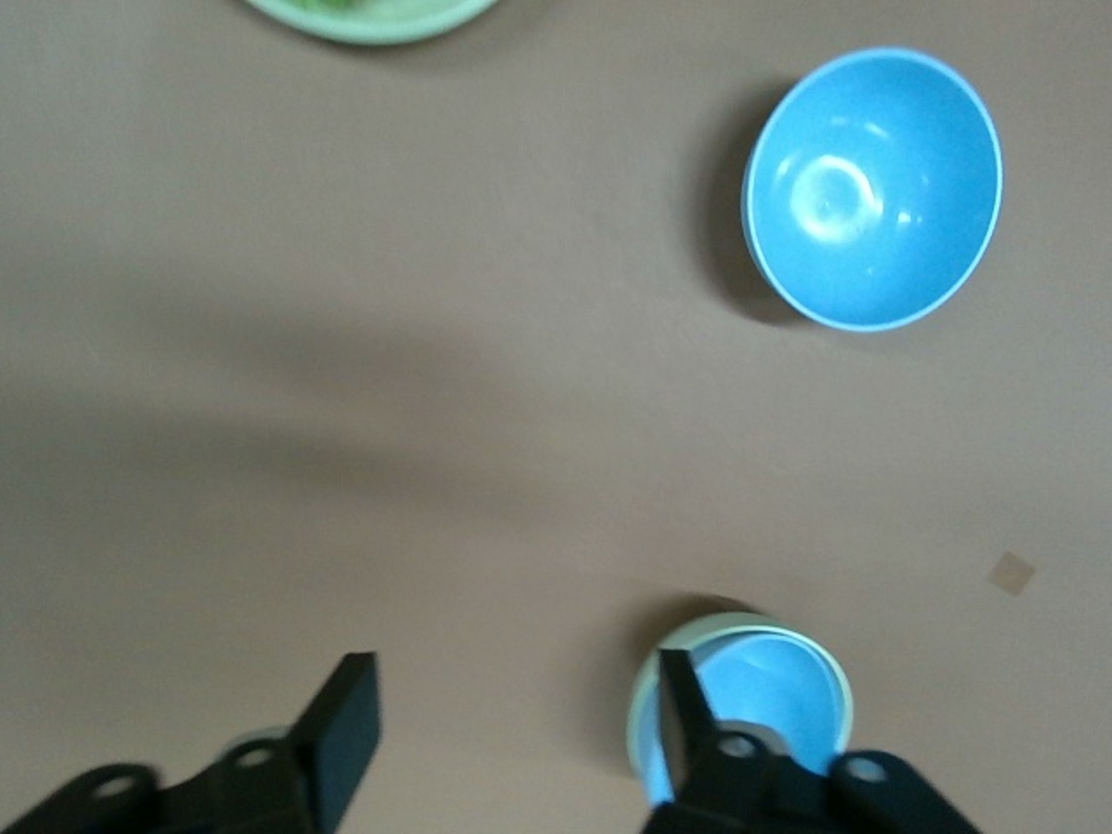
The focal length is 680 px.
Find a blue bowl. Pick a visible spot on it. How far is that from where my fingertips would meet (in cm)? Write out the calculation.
Where the fingertips would meet: at (519, 679), depth ~ 16.4 cm
Blue bowl: at (874, 174), depth ~ 37.6 cm
Ahead = object depth - fingertip depth = 37.6 - 16.4 = 21.2 cm
Right of the fingertips ~ 18.7 cm
Down from the fingertips ~ -20.3 cm
Straight-line distance = sqrt(ahead**2 + right**2 + down**2) = sqrt(21.2**2 + 18.7**2 + (-20.3)**2) = 34.8 cm
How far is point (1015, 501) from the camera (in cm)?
44.2
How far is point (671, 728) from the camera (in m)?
0.135
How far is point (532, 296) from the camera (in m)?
0.382
